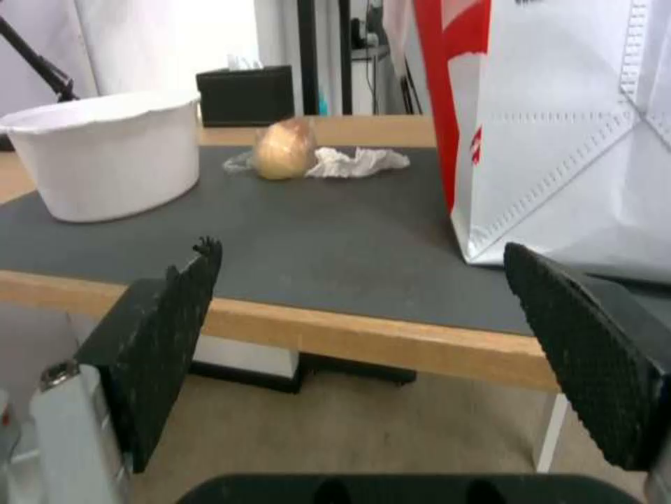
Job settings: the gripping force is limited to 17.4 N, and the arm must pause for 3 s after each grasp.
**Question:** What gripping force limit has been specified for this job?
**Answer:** The gripping force limit is 17.4 N.

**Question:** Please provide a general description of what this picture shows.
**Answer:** The picture shows a robotic gripper facing a dark-topped table with a wooden edge, on which there are a white bowl-like container, a round tan item in clear plastic, a crumpled white tissue, a black box and a large white and red bag.

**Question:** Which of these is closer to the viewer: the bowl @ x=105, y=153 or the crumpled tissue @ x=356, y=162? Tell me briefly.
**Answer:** Looks like the bowl.

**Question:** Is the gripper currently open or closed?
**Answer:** The gripper is open.

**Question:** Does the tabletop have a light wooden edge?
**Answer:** Yes, it does.

